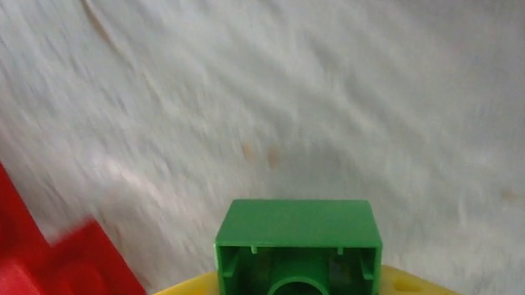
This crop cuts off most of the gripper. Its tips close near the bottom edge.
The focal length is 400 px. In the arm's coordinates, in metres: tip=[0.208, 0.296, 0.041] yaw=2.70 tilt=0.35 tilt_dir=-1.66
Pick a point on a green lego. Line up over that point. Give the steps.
Green lego: at (298, 261)
Where the gripper would land: (297, 291)
Offset right in the image ≈ 0.002 m
Offset up in the image ≈ 0.013 m
Image right, in the arm's axes = (cos(yaw), sin(yaw)) = (cos(2.70), sin(2.70)) = (-0.904, 0.427)
Image up, in the arm's axes = (-sin(yaw), cos(yaw)) = (-0.427, -0.904)
Move = offset right · image right + offset up · image up = 0.002 · (-0.904, 0.427) + 0.013 · (-0.427, -0.904) = (-0.007, -0.011) m
Goal = tip + move = (0.208, 0.296) + (-0.007, -0.011) = (0.201, 0.285) m
Length of the move = √((-0.007)² + (-0.011)²) = 0.013 m
Lined up to begin with (within 0.02 m)? 0.013 < 0.02, so yes
